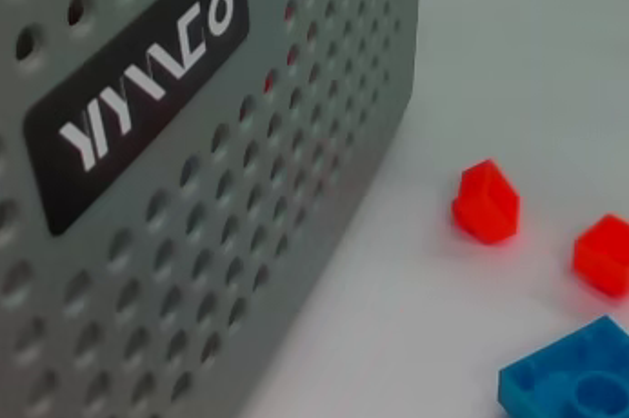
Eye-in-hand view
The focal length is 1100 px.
If this photo were turned upside down, which would then appear higher in it: the blue block @ <591, 400> or the red block @ <486, 206>?

The blue block

If paper is unrolled rightward across the image from beyond both, which of the blue block @ <591, 400> or the red block @ <486, 206> vanishes under it second?

The blue block

If the image is turned a quarter turn counterclockwise, does the blue block @ <591, 400> end up lower or higher than the red block @ <486, 206>?

Higher

